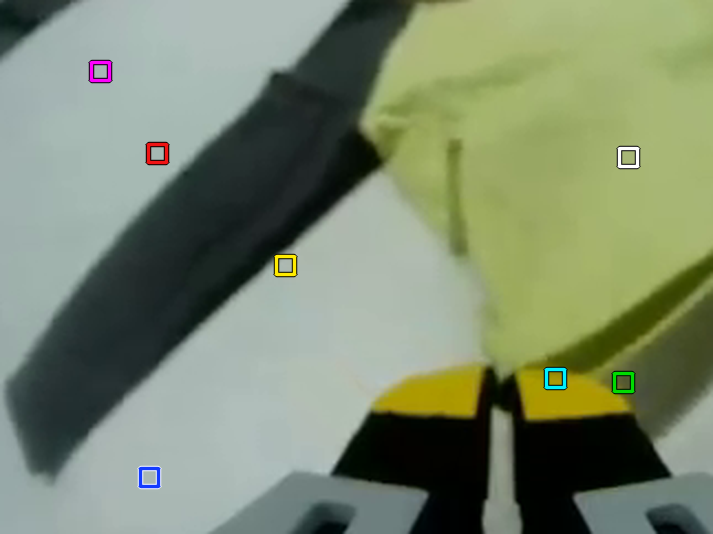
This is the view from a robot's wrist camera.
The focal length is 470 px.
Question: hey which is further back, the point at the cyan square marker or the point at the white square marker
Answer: the point at the white square marker

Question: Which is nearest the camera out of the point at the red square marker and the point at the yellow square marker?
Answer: the point at the yellow square marker

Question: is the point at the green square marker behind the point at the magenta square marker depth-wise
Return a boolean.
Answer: false

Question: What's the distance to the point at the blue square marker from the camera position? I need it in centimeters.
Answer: 20.8 cm

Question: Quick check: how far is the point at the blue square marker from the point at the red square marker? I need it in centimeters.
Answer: 23.3 cm

